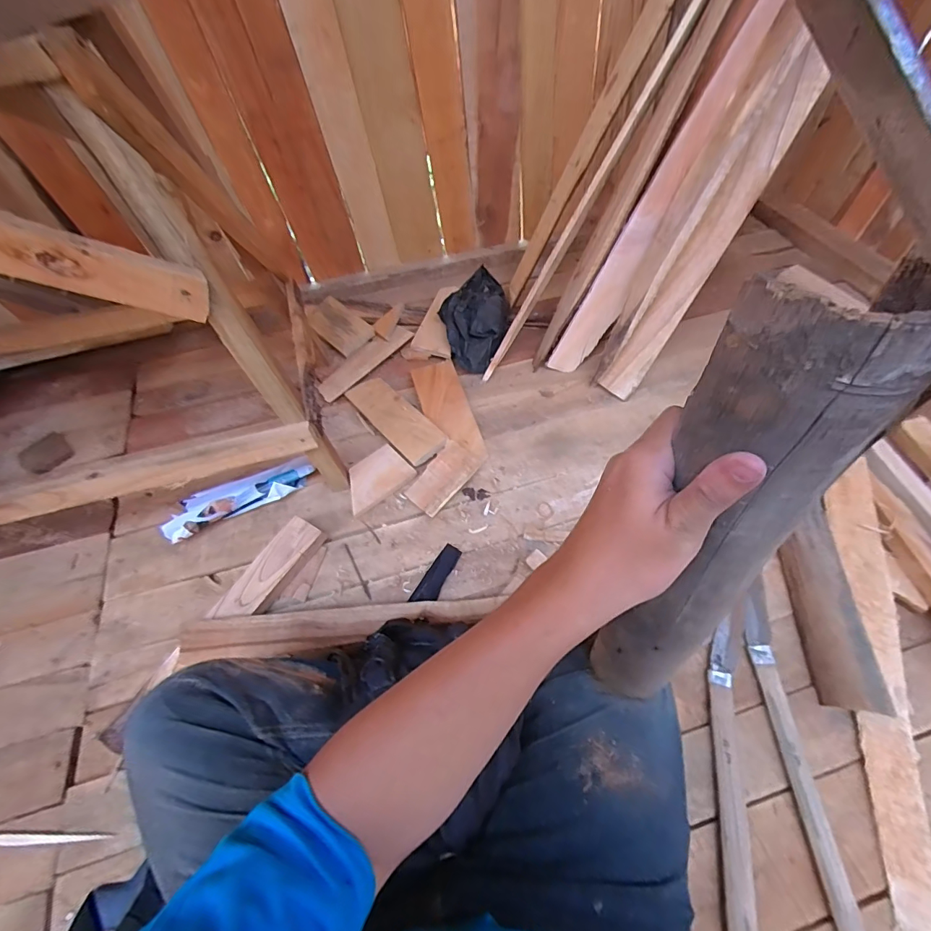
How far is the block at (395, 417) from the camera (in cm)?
89.1
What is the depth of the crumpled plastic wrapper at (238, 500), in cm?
80.2
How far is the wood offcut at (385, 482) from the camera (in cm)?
83.1
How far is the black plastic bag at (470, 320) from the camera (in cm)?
99.1
